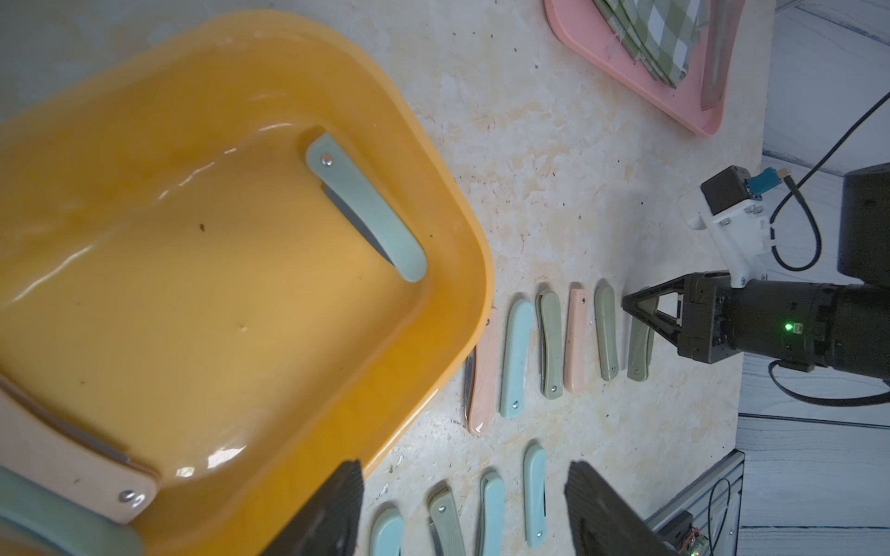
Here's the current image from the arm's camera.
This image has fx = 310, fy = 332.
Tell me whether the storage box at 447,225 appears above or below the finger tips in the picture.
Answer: above
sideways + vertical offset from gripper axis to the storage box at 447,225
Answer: left: 0.003m, up: 0.037m
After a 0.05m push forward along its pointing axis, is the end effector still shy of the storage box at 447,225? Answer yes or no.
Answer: yes
